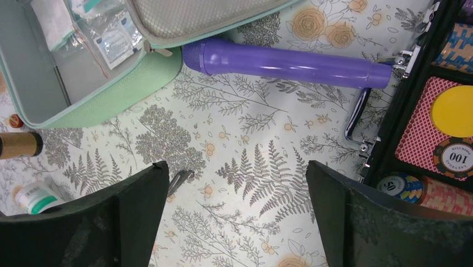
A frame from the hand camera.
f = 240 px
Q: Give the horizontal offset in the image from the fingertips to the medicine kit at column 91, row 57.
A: It comes to 23.0 centimetres to the left.
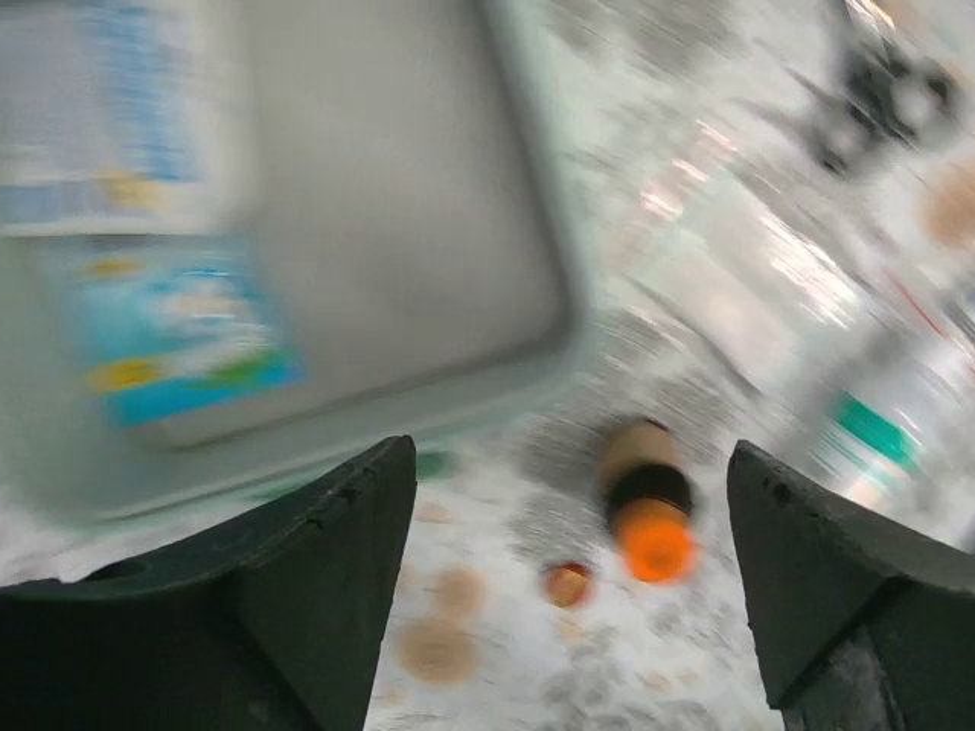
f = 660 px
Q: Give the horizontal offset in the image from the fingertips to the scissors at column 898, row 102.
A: It comes to 15.1 centimetres to the right.
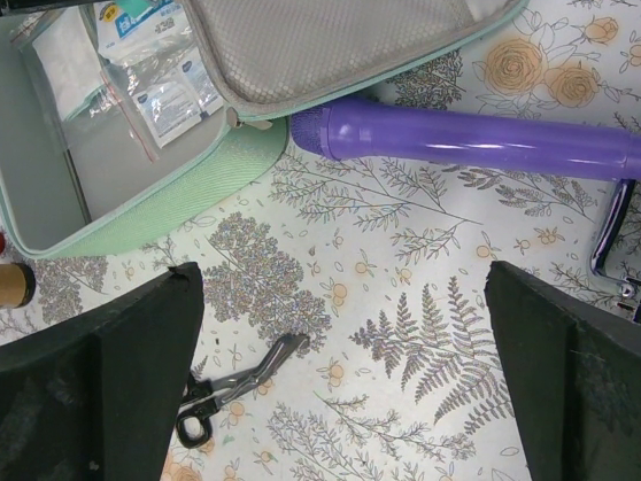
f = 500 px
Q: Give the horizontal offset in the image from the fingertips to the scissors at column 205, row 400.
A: It comes to 11.6 centimetres to the left.
